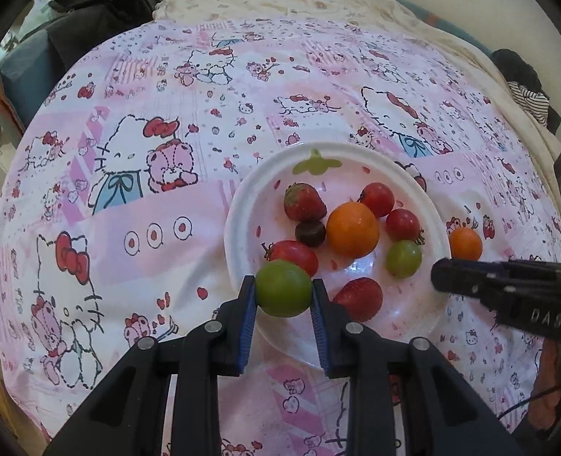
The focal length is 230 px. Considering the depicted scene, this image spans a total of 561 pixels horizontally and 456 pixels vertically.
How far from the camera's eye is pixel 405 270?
163 mm

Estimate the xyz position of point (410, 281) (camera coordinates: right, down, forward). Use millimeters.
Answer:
(117, 49, 177)

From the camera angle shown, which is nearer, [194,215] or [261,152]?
[194,215]

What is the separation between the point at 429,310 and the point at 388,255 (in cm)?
6.1

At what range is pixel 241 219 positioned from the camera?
160mm

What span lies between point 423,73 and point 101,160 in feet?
2.06

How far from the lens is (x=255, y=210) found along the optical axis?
171mm

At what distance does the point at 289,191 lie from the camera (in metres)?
0.17

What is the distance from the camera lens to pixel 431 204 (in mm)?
190

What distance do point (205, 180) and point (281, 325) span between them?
0.399 ft

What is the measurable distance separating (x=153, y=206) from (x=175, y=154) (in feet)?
0.17

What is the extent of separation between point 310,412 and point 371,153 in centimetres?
23.3

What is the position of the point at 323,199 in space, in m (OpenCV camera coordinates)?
(0.039, -0.026, 0.203)

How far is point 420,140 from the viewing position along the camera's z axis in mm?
239

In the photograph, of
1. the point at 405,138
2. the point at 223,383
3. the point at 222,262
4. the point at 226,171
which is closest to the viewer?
the point at 223,383

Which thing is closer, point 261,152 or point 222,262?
point 222,262

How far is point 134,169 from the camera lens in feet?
0.53

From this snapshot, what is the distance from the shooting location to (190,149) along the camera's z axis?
184mm

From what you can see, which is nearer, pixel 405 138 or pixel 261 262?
pixel 261 262

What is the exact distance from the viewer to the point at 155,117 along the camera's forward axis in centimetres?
20.1

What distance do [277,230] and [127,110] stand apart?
9.17 inches

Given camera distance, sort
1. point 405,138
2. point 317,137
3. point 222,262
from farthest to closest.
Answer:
point 405,138, point 317,137, point 222,262

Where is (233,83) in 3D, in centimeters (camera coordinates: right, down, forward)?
(-6.3, -19.1, 25.0)
